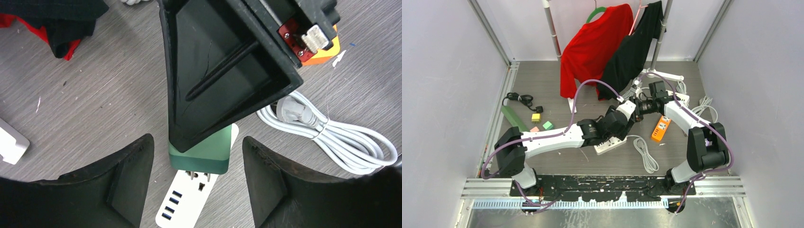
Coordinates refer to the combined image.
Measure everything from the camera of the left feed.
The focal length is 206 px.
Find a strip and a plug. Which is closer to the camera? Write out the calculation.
Strip: pixel (187, 202), depth ≈ 25.6 cm
Plug: pixel (209, 151), depth ≈ 12.5 cm
Comparison: 12.5 < 25.6
Answer: plug
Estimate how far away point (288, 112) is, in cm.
25.4
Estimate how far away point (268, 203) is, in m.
0.091
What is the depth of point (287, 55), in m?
0.082
